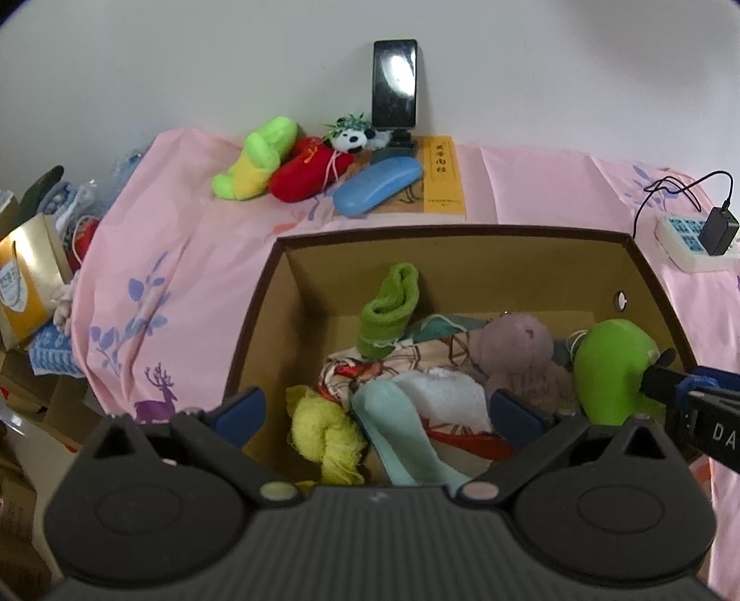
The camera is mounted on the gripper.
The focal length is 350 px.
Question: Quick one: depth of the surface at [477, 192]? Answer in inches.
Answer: About 18.2 inches.

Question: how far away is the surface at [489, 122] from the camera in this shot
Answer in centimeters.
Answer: About 53.8 centimeters.

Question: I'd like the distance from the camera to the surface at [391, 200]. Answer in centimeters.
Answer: About 45.6 centimeters.

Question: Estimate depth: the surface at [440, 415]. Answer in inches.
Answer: About 8.5 inches.

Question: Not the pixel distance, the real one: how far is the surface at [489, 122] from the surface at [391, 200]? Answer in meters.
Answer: About 0.272 meters.

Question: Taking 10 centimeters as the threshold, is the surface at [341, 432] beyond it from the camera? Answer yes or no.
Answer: Yes.

